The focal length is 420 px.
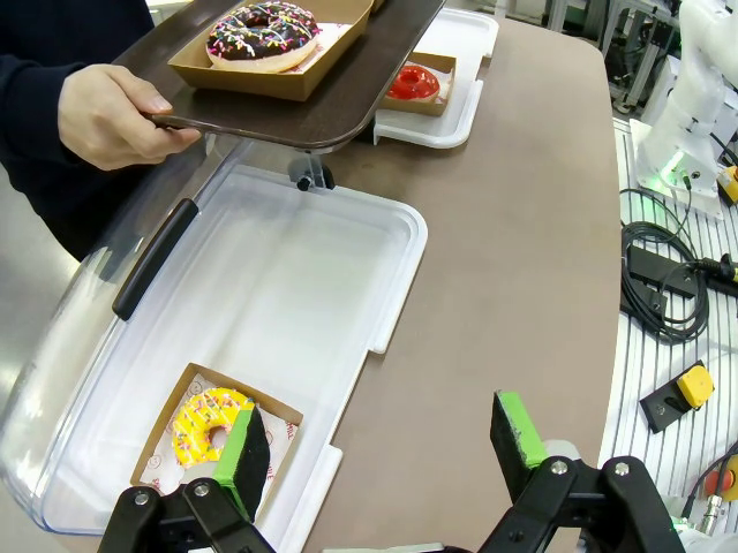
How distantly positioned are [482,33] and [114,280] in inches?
30.81

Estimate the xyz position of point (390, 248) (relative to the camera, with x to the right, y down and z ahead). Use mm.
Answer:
(25, -39, 472)

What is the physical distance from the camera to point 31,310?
4.633 feet

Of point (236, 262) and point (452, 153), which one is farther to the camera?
point (452, 153)

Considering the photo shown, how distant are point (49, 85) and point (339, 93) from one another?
255mm

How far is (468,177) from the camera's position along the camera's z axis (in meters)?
0.535

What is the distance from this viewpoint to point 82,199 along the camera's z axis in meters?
0.510

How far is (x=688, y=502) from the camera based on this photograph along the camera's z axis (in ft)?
1.280

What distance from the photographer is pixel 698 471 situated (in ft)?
1.455

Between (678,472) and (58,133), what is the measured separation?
84.8 centimetres

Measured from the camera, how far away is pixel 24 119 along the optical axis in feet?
0.834

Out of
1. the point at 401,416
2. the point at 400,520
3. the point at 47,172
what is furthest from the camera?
the point at 47,172

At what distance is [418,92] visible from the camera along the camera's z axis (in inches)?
22.73

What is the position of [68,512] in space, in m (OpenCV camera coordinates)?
(-0.329, 0.253, 0.322)

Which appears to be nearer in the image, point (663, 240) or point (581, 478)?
point (581, 478)

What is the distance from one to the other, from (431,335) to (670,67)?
202.9cm

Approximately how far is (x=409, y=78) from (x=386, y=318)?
1.311 feet

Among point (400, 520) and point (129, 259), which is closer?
point (400, 520)

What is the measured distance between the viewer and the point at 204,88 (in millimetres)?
303

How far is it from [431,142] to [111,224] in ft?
1.512

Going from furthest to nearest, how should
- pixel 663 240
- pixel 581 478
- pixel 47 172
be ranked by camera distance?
pixel 663 240
pixel 47 172
pixel 581 478

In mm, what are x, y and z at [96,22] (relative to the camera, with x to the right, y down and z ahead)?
(-365, -349, 396)

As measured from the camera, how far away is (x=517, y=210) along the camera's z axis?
1.661 feet
